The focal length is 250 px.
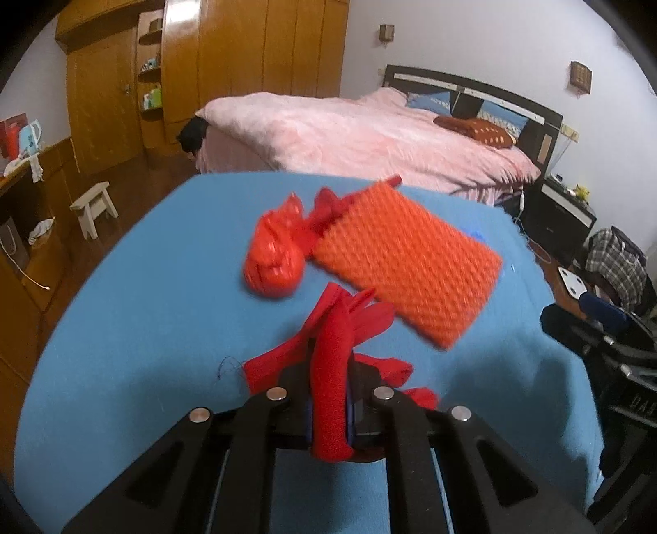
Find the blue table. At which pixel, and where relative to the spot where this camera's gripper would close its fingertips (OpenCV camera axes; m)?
[144, 308], offset (-0.161, -0.009, 0.046)

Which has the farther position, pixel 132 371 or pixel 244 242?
pixel 244 242

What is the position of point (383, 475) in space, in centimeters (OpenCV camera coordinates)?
(3.1, 11.2, 10.9)

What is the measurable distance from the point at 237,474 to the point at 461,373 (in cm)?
17.3

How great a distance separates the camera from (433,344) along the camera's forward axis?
0.181 m

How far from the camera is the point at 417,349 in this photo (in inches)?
6.92

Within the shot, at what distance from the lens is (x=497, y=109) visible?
1.330 m

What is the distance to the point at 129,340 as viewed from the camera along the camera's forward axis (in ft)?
0.500

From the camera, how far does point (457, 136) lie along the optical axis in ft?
3.305

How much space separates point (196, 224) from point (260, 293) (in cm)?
14.9

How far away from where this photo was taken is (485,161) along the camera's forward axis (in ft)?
2.647

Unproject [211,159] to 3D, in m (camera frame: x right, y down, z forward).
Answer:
(-0.612, -0.632, 1.110)

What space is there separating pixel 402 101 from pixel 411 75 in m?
0.535

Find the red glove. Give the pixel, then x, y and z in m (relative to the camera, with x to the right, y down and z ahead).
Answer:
[331, 370], at (0.001, 0.032, 0.086)

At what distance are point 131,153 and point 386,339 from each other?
11.601 feet

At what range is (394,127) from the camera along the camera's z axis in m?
0.741

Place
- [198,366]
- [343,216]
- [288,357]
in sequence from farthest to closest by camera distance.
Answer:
[343,216]
[198,366]
[288,357]

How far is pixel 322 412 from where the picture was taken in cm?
7.3

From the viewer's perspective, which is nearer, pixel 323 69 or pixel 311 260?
pixel 311 260
